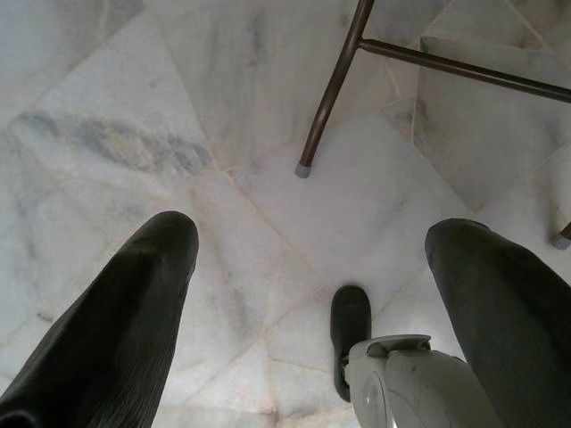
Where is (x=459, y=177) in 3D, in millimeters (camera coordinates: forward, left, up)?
(642, -304, 63)

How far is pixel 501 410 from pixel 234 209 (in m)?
0.60

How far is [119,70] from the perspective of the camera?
0.70 metres

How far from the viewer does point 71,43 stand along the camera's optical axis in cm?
70.9

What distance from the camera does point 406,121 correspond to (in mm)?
653

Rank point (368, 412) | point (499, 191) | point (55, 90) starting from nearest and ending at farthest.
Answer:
1. point (368, 412)
2. point (499, 191)
3. point (55, 90)

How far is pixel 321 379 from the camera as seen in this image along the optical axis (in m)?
0.62

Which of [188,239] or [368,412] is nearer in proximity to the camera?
[188,239]

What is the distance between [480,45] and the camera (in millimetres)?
660

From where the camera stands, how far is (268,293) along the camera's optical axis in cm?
64.0

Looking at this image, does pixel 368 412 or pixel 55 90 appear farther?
pixel 55 90

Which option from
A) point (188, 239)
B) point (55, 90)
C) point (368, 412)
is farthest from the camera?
point (55, 90)

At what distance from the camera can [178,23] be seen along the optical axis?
695mm

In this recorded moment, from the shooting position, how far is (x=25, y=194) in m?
0.69

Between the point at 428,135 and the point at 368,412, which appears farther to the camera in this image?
the point at 428,135

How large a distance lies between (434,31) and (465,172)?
0.27 metres

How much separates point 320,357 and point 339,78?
46.1 cm

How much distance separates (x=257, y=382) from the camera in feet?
2.07

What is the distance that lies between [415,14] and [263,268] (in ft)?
1.78

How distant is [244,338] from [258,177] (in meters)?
0.28

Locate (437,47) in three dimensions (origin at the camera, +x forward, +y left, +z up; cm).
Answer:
(66.2, -27.4, 30.3)

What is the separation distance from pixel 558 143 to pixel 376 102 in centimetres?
32.8

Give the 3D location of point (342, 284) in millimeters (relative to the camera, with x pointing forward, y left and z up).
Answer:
(635, -94, -124)
